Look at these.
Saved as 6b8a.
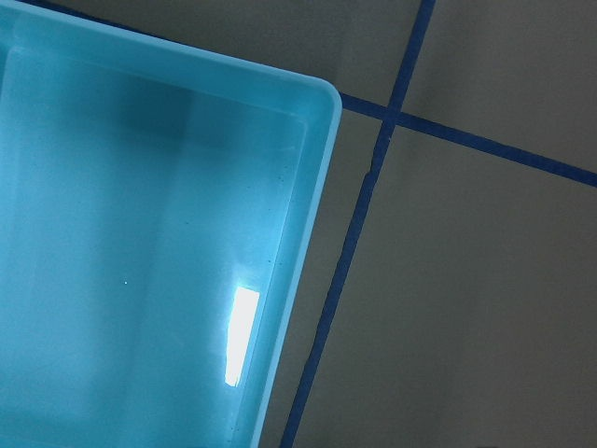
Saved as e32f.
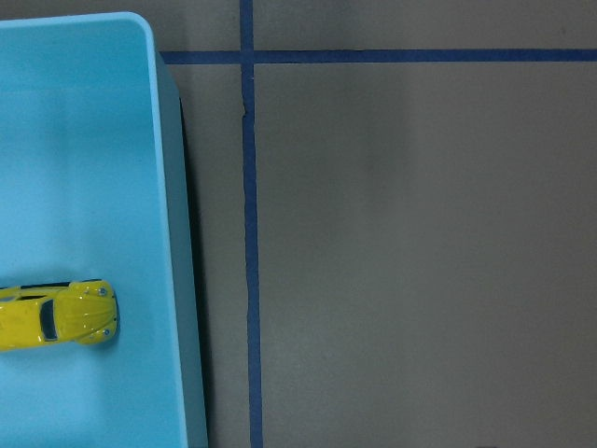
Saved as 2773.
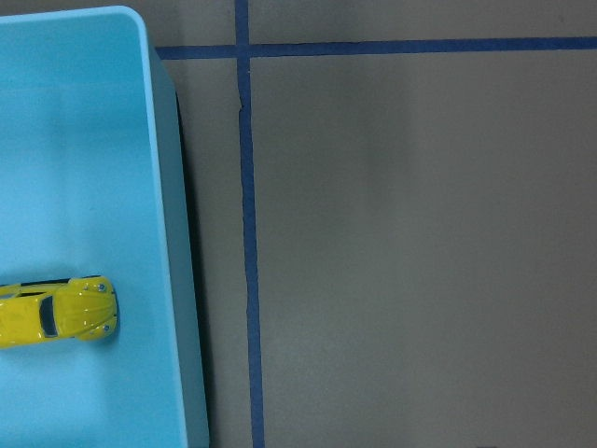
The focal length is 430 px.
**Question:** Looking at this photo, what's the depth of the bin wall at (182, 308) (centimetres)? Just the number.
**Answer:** 28.3

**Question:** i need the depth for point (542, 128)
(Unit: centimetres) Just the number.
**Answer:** 35.5

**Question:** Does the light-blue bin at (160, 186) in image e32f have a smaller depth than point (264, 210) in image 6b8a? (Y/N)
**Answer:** Y

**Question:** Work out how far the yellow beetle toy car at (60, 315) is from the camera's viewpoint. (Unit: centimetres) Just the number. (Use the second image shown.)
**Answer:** 31.8

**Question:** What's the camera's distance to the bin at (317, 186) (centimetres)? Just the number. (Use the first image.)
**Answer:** 23.6

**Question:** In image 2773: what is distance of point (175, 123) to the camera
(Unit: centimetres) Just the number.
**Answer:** 32.6

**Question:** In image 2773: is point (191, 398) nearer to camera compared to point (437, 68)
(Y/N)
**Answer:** Y

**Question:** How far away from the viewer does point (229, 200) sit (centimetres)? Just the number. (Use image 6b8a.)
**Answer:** 33.1

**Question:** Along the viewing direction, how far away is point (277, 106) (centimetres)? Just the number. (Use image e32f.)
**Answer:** 34.8

